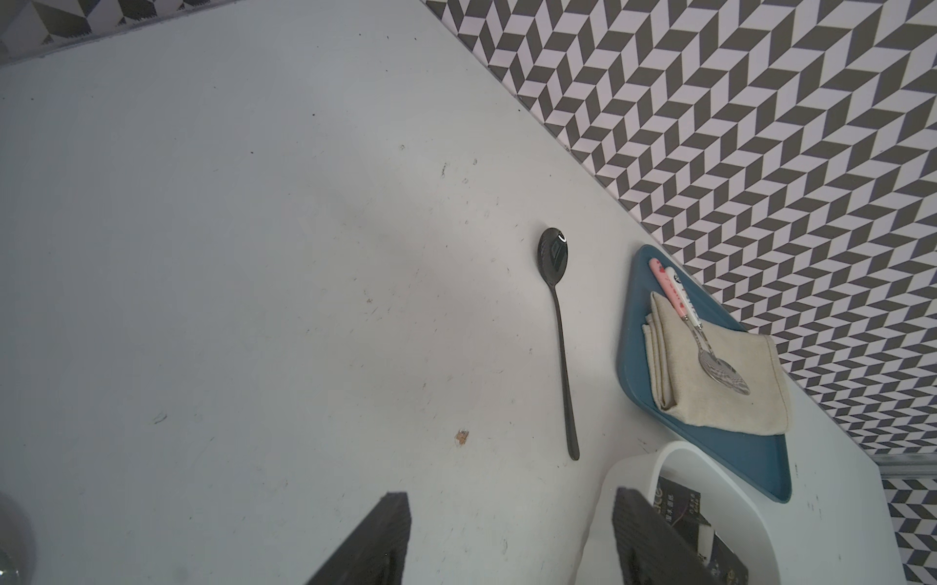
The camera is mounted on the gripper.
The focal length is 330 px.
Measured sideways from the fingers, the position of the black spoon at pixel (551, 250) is 6.6cm right.
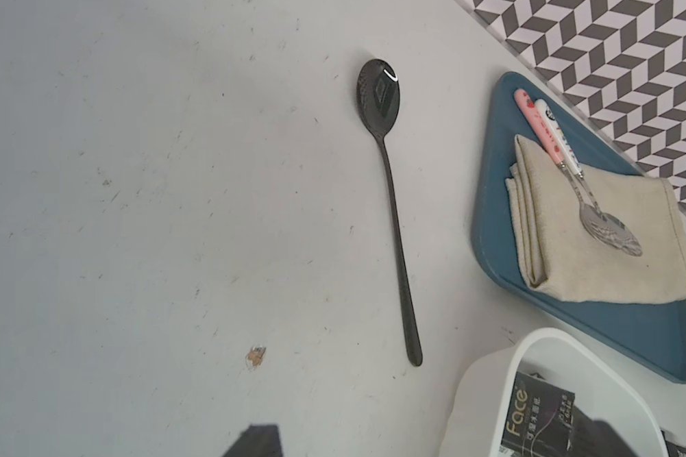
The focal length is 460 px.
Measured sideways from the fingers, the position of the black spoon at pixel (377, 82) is 1.4cm left.
